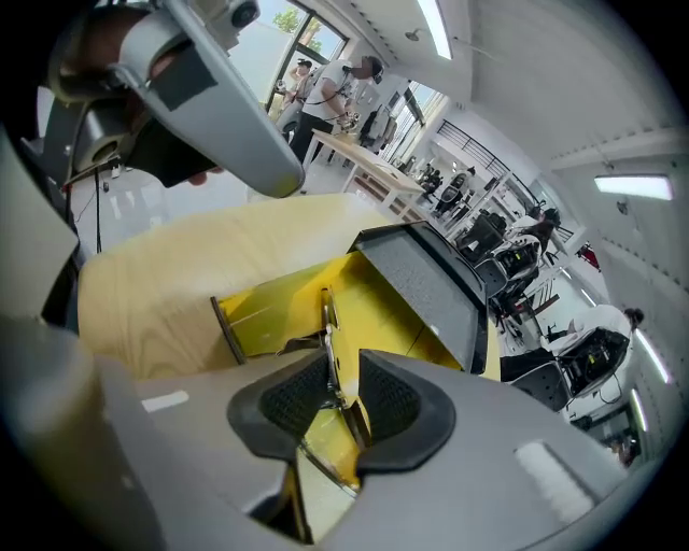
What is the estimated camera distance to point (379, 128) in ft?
31.501

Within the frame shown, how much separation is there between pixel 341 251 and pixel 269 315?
678mm

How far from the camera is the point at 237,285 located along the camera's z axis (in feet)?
2.170

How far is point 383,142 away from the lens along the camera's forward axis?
35.678ft

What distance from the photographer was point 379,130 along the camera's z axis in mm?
9731

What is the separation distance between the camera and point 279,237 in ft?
3.135

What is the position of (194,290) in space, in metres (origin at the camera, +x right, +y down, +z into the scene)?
(-0.639, 0.083, 0.545)

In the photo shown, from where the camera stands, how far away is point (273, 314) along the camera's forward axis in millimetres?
668

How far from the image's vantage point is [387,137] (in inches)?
414.91

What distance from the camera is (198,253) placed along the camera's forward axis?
25.38 inches

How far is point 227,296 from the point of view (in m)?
0.607

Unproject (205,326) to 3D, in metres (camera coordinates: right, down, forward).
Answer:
(-0.536, 0.215, 0.494)

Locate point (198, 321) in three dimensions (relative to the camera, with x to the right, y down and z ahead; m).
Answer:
(-0.566, 0.197, 0.491)
